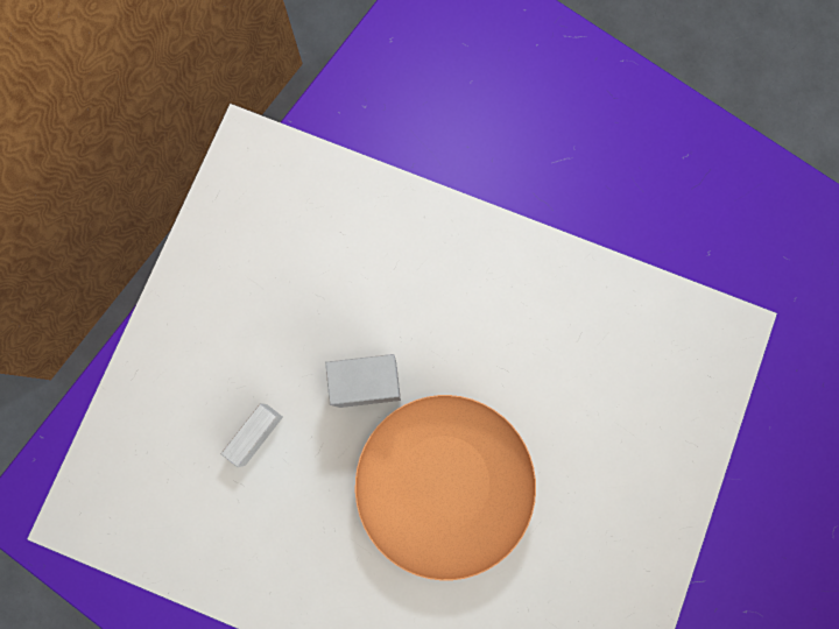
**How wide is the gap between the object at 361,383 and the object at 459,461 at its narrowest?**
About 6 millimetres.

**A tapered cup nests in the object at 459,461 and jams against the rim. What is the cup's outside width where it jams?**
About 147 millimetres.

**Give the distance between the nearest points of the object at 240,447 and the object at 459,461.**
About 79 millimetres.

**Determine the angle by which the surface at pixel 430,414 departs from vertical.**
About 53 degrees.

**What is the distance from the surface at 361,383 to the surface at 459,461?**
About 129 millimetres.

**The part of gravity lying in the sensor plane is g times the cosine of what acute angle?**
About 81 degrees.

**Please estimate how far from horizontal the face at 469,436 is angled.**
About 24 degrees.

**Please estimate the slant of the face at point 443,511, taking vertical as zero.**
About 90 degrees.

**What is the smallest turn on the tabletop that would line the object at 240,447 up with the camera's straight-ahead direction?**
About 34 degrees.

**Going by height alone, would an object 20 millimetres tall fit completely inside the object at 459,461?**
Yes.

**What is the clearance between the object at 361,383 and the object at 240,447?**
About 50 millimetres.

